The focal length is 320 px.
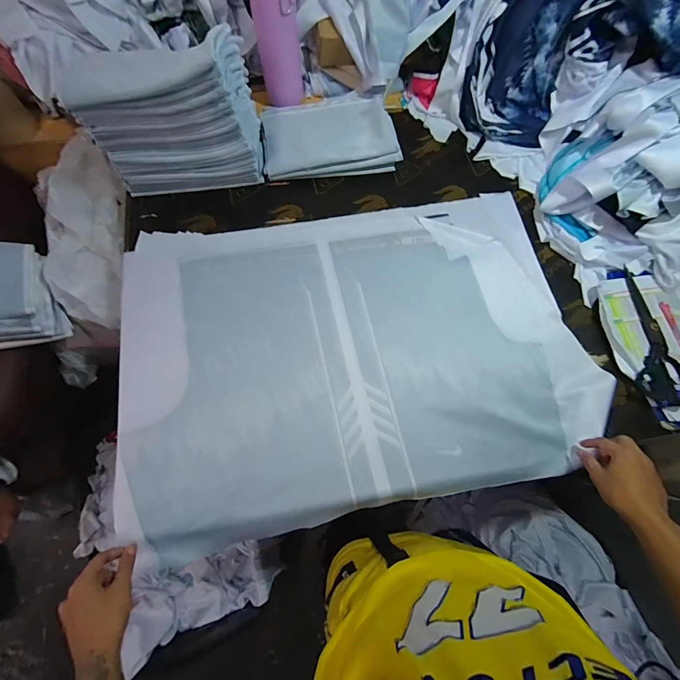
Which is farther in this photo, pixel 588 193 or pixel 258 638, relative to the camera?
pixel 258 638

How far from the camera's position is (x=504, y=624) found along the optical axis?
280 millimetres

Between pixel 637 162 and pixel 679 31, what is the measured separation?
23.1cm

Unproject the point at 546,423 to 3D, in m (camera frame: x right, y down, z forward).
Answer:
(0.390, 0.157, 0.608)

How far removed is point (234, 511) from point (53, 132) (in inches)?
37.89

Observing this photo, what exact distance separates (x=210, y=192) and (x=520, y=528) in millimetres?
1338

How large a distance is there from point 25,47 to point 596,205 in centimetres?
124.3

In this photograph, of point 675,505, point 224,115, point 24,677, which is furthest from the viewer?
point 24,677

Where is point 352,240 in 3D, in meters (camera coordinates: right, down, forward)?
(0.027, -0.222, 0.720)

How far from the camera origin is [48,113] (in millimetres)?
752

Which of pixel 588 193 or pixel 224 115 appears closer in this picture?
pixel 224 115

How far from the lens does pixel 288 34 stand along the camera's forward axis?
0.67 meters

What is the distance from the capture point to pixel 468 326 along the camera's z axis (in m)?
0.67

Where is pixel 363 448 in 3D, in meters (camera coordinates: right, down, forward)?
(0.042, 0.198, 0.588)

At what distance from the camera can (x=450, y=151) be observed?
31.98 inches

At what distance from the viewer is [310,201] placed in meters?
0.75

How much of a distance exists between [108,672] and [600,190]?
1.06 m

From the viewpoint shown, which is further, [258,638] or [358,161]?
[258,638]

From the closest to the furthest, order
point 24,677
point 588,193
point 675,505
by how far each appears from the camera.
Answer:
point 588,193, point 675,505, point 24,677

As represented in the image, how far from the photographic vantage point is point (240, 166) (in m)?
0.70

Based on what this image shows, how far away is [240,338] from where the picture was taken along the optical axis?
63.5 cm

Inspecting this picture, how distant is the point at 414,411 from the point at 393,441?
70 mm

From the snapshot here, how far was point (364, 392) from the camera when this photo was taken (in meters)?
0.62
